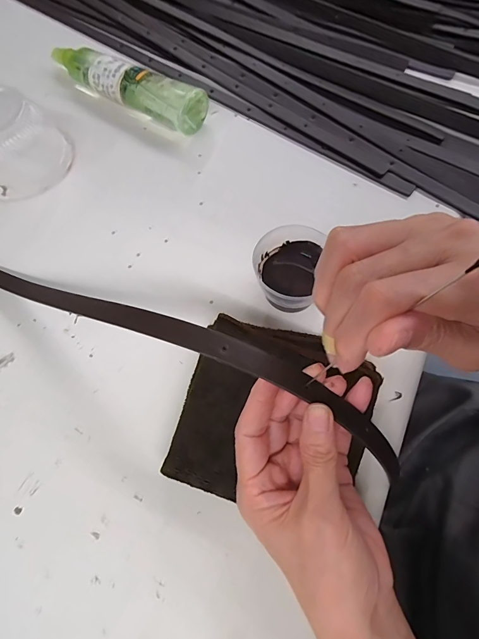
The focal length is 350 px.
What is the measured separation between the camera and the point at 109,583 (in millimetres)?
235

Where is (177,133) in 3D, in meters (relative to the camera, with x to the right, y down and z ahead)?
(-0.070, -0.209, 0.398)

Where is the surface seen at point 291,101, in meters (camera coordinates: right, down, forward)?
(0.060, -0.252, 0.411)

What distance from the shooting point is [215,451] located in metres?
0.244

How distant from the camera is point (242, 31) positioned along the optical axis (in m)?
0.461

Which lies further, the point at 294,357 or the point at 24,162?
the point at 24,162

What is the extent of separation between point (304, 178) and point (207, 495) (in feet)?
1.040

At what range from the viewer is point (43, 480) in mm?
262

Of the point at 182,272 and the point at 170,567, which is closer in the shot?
the point at 170,567

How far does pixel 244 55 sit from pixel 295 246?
30.6 centimetres

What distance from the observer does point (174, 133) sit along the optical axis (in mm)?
400

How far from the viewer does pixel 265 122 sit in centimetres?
40.7

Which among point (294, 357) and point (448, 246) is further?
point (294, 357)

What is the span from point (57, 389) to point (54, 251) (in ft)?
0.448

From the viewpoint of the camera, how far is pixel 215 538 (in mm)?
242

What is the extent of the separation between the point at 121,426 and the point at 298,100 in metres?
0.395

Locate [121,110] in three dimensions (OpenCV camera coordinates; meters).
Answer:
(-0.139, -0.246, 0.419)

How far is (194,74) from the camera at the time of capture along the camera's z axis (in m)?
0.441

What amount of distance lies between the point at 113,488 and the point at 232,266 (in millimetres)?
205

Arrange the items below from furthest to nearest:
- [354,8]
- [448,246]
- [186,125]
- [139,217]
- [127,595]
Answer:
[354,8], [186,125], [139,217], [127,595], [448,246]

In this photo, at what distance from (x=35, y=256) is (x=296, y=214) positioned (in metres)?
0.257

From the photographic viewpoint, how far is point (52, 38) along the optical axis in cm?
48.2

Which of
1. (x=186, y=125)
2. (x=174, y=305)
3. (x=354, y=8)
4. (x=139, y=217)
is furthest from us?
(x=354, y=8)
